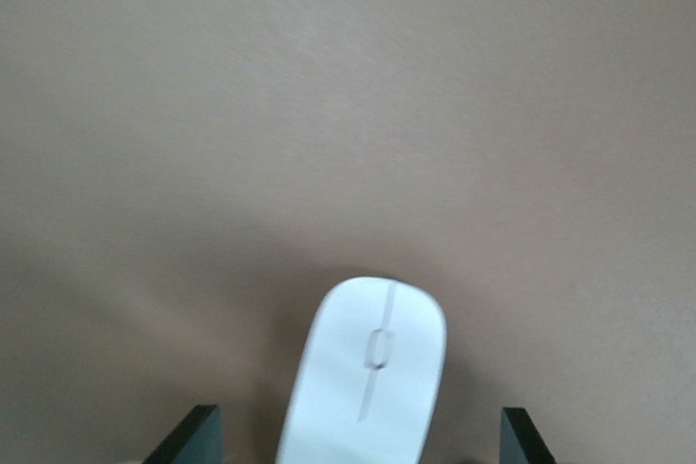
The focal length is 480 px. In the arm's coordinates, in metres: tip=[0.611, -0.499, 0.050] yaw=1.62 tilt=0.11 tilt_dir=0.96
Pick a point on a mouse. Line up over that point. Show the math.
Mouse: pixel (363, 416)
Where the gripper would land: (359, 368)
Gap right in the image ≈ 0.002 m
Gap up in the image ≈ -0.021 m
Image right, in the arm's axes = (cos(yaw), sin(yaw)) = (cos(1.62), sin(1.62)) = (-0.049, 0.999)
Image up, in the arm's axes = (-sin(yaw), cos(yaw)) = (-0.999, -0.049)
Move = gap right · image right + gap up · image up = 0.002 · (-0.049, 0.999) + (-0.021) · (-0.999, -0.049) = (0.021, 0.003) m
New position = tip + move = (0.611, -0.499) + (0.021, 0.003) = (0.632, -0.496) m
Length of the move = √(0.021² + 0.003²) = 0.021 m
Lined up before moving (within 0.02 m)? 0.021 ≥ 0.02, so no
